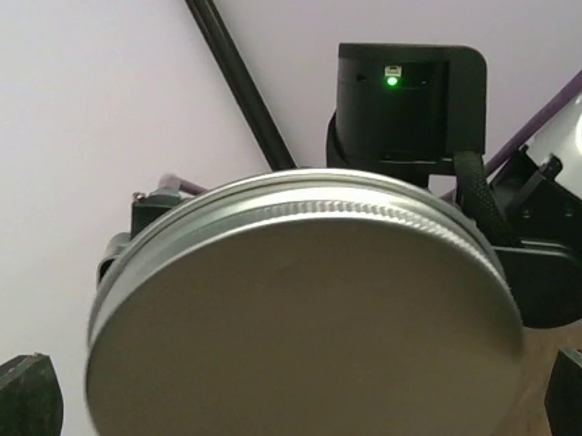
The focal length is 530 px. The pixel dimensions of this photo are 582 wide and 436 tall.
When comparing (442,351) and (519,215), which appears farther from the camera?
(519,215)

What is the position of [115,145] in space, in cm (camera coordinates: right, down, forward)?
(-21.9, -9.1, 66.2)

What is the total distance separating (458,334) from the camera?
0.094 metres

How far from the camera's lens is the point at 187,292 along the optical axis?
8.6 cm

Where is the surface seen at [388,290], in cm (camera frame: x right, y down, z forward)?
(1.6, 1.2, 8.9)

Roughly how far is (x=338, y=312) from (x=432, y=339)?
0.019 m

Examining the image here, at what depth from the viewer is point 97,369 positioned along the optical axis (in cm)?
9.2

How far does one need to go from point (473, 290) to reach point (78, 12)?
70.2cm

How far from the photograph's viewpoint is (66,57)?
0.636 m

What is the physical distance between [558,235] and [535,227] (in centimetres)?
1.0

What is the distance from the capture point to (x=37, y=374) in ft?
0.298

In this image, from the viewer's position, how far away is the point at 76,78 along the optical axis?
0.639 metres

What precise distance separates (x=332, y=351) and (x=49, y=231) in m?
0.553

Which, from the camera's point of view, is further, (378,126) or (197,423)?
(378,126)

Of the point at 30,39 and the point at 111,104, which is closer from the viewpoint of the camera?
the point at 30,39

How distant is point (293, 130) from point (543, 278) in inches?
25.89

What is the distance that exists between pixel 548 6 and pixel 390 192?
591 mm

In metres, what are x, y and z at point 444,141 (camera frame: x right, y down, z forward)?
(0.071, -0.036, 0.242)

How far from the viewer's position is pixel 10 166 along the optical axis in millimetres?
561

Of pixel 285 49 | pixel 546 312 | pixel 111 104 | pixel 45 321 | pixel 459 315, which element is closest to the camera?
pixel 459 315

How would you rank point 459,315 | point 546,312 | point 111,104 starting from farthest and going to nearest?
1. point 111,104
2. point 546,312
3. point 459,315

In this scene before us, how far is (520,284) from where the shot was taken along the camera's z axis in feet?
0.752

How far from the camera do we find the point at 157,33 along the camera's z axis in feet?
2.464
